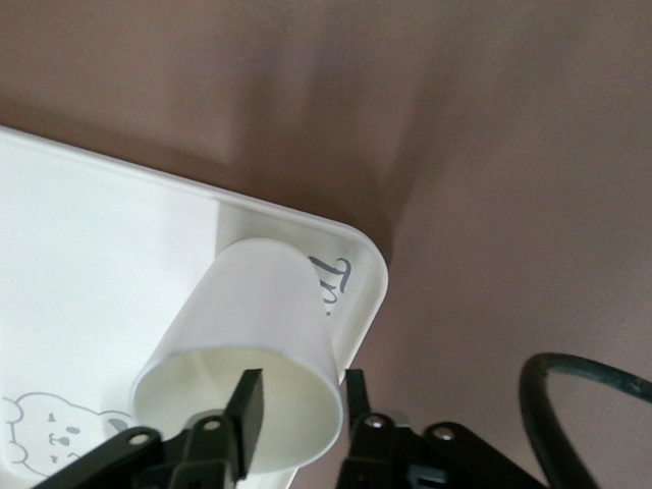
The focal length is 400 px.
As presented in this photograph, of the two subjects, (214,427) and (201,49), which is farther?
(201,49)

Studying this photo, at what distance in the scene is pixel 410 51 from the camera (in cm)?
15.7

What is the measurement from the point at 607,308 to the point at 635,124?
0.350 feet

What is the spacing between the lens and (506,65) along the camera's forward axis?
0.160 meters

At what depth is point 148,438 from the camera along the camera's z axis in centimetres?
10.8

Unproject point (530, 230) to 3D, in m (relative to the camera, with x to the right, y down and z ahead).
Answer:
(0.102, -0.008, 0.199)

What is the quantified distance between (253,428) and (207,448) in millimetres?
36

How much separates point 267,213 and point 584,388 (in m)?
0.238

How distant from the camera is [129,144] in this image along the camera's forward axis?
176mm

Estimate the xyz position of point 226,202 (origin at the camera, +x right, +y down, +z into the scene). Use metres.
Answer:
(-0.048, -0.021, 0.186)

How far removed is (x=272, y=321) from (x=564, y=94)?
15.2 cm

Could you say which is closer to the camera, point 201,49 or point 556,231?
point 201,49

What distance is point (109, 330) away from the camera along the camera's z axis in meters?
0.230

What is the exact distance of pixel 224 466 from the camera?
91 mm

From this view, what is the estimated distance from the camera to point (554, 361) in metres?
0.234

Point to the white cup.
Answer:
(248, 357)

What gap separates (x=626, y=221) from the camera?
0.196 m

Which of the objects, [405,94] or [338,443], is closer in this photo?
[405,94]
